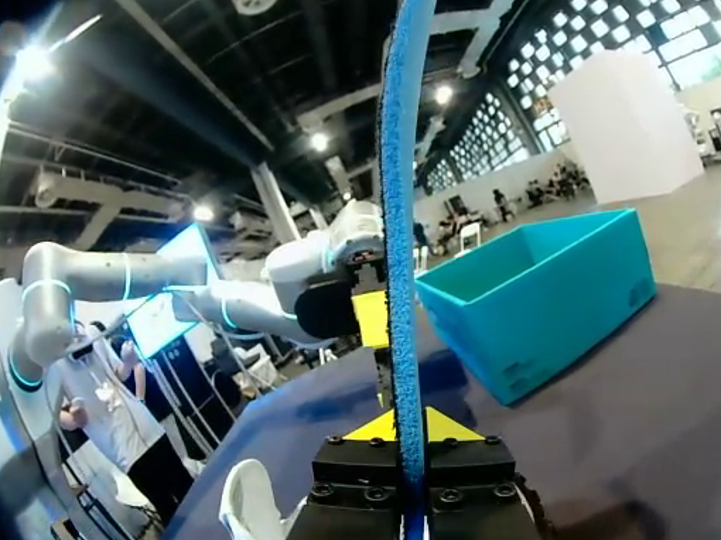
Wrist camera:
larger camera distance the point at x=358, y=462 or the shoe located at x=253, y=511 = the shoe located at x=253, y=511
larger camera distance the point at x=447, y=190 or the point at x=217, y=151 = the point at x=447, y=190
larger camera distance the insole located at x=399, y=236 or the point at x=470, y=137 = the point at x=470, y=137
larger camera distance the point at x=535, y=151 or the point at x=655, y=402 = the point at x=535, y=151
